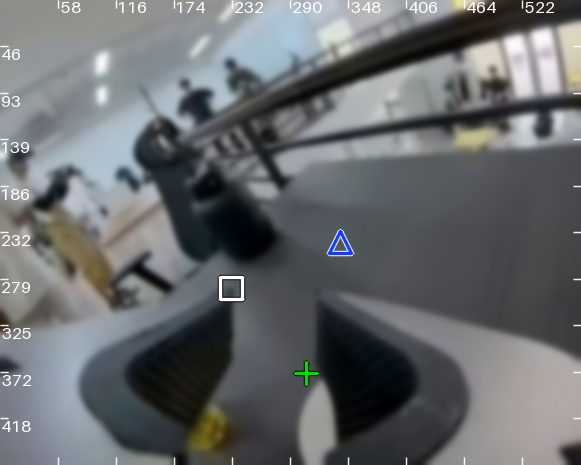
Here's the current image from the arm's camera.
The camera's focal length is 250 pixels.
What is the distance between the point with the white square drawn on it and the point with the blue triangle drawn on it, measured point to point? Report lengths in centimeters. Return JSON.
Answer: {"answer_cm": 23.1}
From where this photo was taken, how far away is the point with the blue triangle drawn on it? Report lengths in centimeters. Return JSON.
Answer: {"answer_cm": 44.5}
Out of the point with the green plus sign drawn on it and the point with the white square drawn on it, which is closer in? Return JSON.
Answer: {"answer": "point with the green plus sign drawn on it"}
